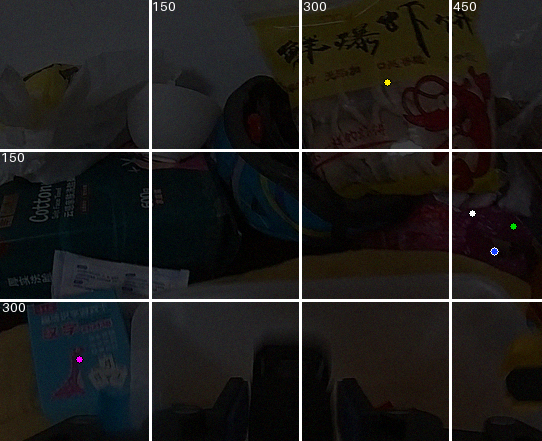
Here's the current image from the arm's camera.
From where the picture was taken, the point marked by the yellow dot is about 18.1 in away.
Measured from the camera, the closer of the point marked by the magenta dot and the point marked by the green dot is the point marked by the magenta dot.
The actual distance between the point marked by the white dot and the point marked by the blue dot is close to 1.9 in.
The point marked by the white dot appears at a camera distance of 19.6 in.
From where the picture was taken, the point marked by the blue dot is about 19.0 in away.
